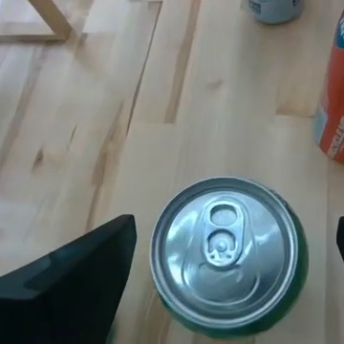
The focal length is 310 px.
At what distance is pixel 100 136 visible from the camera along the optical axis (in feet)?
0.981

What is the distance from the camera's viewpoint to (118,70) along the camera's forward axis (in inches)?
12.80

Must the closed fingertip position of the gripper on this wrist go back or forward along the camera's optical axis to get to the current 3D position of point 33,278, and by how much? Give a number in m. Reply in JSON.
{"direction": "back", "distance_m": 0.042}

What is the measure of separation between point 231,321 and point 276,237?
0.106 ft

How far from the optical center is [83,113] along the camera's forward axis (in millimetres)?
315

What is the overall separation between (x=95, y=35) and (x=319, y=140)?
10.50 inches

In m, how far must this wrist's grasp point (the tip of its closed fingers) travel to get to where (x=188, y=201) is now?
0.024

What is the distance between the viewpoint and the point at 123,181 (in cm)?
27.4

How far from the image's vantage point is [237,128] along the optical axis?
26.3cm

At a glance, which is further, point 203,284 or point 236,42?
point 236,42

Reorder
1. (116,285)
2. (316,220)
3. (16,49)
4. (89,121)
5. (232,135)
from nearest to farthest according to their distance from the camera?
(116,285) < (316,220) < (232,135) < (89,121) < (16,49)

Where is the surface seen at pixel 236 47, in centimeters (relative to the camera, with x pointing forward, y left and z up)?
(29.6, -6.3, 12.1)

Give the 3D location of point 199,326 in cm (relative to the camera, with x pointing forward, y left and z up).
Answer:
(10.5, -1.0, -5.3)

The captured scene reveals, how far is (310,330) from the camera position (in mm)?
193

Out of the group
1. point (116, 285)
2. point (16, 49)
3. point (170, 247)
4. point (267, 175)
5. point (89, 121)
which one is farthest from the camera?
point (16, 49)

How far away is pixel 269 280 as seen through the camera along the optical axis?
0.102m

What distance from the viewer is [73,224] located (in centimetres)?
27.2

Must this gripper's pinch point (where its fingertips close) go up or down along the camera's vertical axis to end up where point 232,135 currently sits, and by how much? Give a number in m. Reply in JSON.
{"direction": "up", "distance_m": 0.052}

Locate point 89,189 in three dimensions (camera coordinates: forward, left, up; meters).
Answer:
(0.281, 0.071, -0.016)

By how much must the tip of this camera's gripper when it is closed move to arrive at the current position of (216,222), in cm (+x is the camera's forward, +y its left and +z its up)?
(0.9, 0.6, 0.1)

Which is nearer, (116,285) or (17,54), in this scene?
(116,285)

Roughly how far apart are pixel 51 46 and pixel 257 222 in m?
0.342

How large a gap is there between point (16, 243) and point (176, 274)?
0.709 feet

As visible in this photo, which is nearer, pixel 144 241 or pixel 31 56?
pixel 144 241

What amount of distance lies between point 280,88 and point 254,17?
0.083 metres

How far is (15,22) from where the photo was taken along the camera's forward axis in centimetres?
39.1

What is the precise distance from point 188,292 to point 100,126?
8.86 inches
